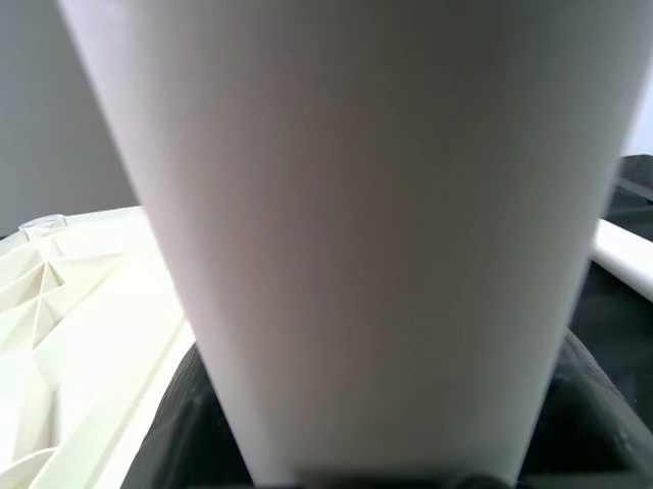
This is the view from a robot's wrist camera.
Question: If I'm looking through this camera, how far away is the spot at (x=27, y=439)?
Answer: 8.4 inches

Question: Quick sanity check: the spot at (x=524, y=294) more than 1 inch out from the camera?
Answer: yes

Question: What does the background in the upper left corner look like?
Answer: A plain grey wall-like surface

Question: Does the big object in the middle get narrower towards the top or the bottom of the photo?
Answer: Towards the bottom

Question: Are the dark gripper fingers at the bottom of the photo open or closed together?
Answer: They are open, with a pale tapered object between them.

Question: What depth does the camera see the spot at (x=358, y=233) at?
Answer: 1.7 inches

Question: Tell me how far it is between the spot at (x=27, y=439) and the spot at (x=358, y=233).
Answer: 10.0 inches

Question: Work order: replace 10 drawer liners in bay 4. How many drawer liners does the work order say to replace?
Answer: 10 drawer liners

